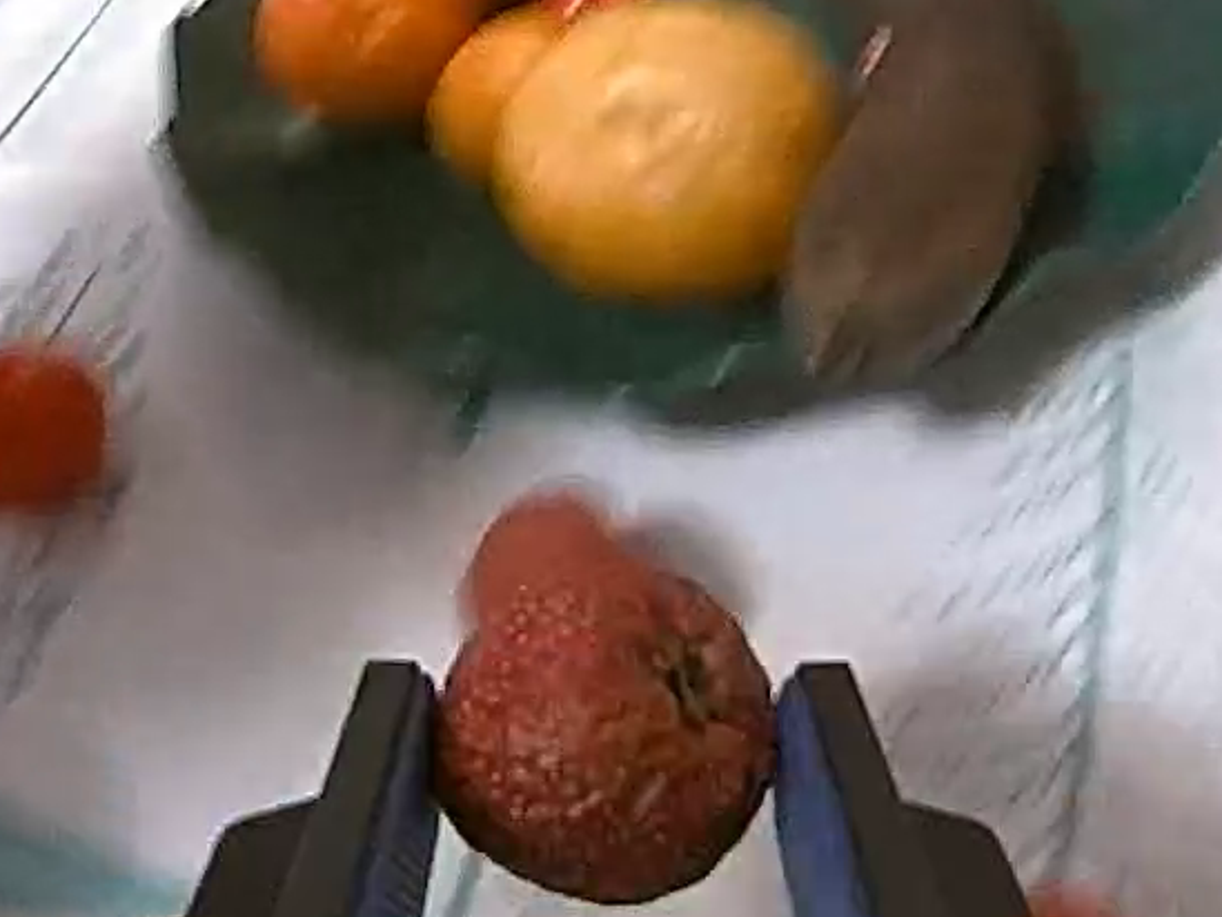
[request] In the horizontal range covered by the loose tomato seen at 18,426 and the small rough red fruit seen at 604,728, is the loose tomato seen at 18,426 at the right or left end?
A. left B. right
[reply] A. left
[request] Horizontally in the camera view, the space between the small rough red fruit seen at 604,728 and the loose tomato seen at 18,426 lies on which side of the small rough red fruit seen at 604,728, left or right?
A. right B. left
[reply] B. left
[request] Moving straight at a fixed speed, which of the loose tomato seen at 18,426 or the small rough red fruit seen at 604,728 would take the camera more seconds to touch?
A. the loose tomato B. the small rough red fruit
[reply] A. the loose tomato
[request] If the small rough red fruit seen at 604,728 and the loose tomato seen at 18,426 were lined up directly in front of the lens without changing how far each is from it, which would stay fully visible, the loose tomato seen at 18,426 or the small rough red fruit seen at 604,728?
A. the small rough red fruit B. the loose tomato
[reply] A. the small rough red fruit
